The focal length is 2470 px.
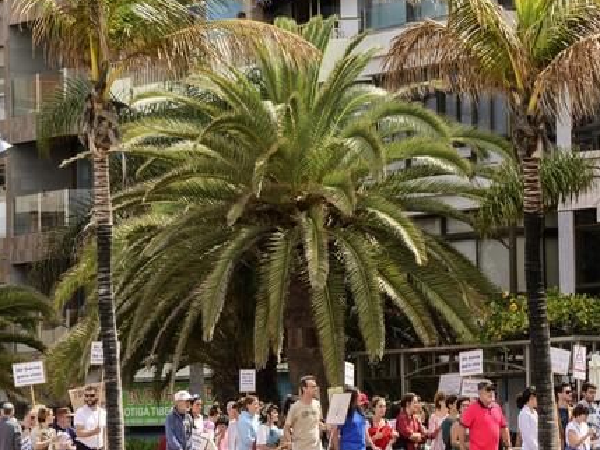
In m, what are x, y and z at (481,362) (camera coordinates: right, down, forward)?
(2.38, 1.80, 32.36)

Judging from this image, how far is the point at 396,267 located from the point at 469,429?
31.7ft

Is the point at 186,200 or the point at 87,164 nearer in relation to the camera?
the point at 186,200

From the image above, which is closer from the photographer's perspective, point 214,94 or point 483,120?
point 214,94

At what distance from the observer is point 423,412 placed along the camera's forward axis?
1295 inches

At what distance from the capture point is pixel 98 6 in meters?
29.5

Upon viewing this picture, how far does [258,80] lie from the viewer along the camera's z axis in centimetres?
4086

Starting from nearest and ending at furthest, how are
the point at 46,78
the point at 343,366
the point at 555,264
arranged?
the point at 343,366 < the point at 555,264 < the point at 46,78

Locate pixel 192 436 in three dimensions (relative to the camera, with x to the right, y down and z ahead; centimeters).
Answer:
(-135, 265, 3091)

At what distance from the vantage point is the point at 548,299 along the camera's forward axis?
37276 millimetres

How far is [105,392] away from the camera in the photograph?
2973 cm

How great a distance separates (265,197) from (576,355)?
7.82m

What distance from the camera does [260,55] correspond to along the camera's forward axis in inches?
1484

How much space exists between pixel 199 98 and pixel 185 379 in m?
13.8

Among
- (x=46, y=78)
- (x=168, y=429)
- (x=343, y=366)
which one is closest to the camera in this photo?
(x=168, y=429)

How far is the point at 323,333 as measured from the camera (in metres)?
37.7

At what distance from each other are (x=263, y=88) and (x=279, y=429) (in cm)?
989

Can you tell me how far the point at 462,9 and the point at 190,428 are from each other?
240 inches

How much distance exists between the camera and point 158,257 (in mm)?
39446

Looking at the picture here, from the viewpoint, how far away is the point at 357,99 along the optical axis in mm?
39130

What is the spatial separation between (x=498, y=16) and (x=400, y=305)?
10.1 metres

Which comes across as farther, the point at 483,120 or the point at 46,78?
the point at 46,78

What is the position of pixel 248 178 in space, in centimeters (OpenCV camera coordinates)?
(-81, -73, 3874)
